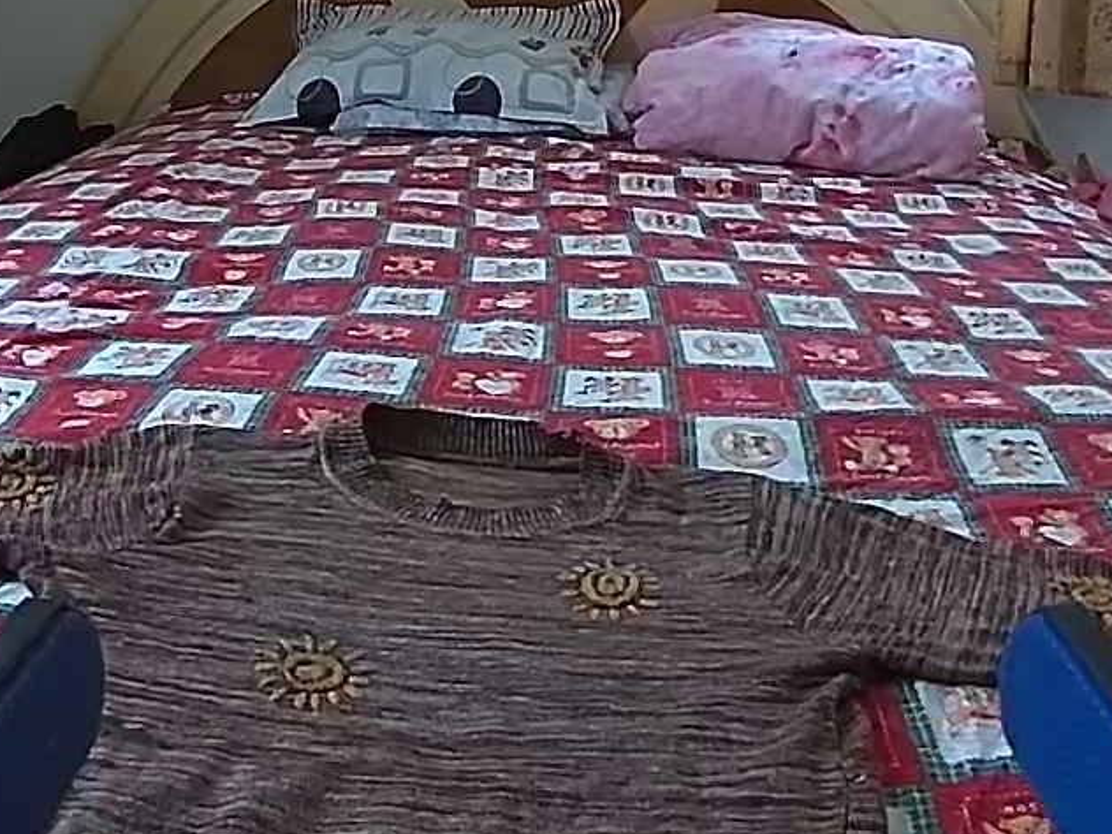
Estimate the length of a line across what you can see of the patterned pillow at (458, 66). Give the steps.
Actual span: about 53.3 cm
Opposite edges: (290, 64), (605, 68)
Apparent span = sqrt((605 - 290)^2 + (68 - 64)^2) = 315 px
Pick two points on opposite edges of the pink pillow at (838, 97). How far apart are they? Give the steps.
Actual span: about 55.2 cm
Opposite edges: (634, 75), (984, 113)
Apparent span = sqrt((984 - 634)^2 + (113 - 75)^2) = 352 px
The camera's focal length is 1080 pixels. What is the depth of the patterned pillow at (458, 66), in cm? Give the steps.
Depth = focal length * actual span / apparent span = 1080 * 53.3 / 315 = 182.7 cm
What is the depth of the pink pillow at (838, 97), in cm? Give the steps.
Depth = focal length * actual span / apparent span = 1080 * 55.2 / 352 = 169.4 cm
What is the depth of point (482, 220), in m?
1.253
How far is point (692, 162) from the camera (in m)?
1.557
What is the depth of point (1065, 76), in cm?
188.5
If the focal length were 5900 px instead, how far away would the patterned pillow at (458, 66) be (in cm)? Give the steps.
Depth = focal length * actual span / apparent span = 5900 * 53.3 / 315 = 998.3 cm
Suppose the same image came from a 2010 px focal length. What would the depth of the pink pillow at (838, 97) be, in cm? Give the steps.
Depth = focal length * actual span / apparent span = 2010 * 55.2 / 352 = 315.2 cm
